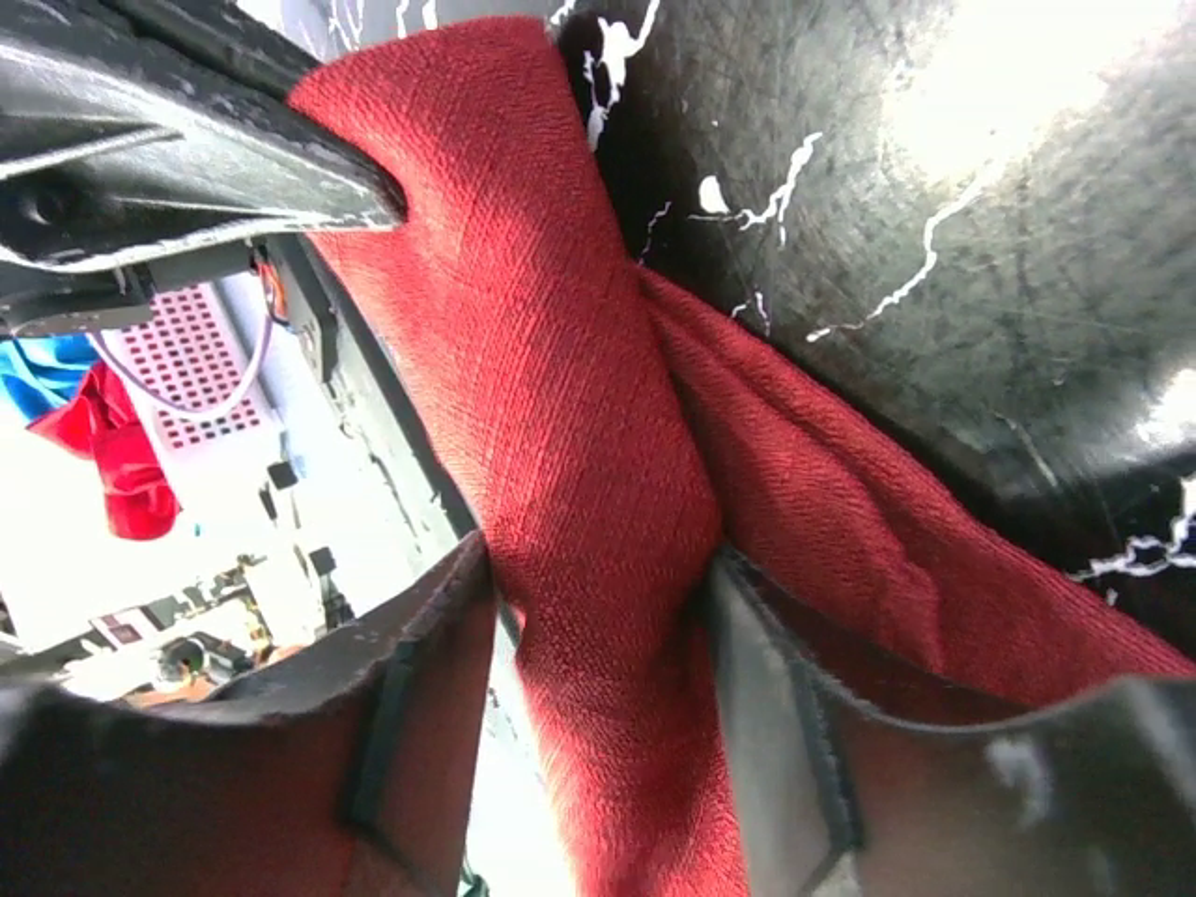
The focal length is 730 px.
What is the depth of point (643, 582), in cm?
12.4
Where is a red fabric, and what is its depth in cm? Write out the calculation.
Pixel: (98, 425)
Edge pixels: (72, 401), (172, 524)
Span in the image = √((172 - 72)² + (524 - 401)²) = 159 px
Actual span ≈ 14.0 cm
Distance from the camera = focal length × actual span / span in the image = 730 × 14.0 / 159 = 64.3 cm
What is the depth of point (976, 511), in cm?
9.8
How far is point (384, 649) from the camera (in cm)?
8.7
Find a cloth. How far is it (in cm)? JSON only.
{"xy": [43, 369], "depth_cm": 63.2}
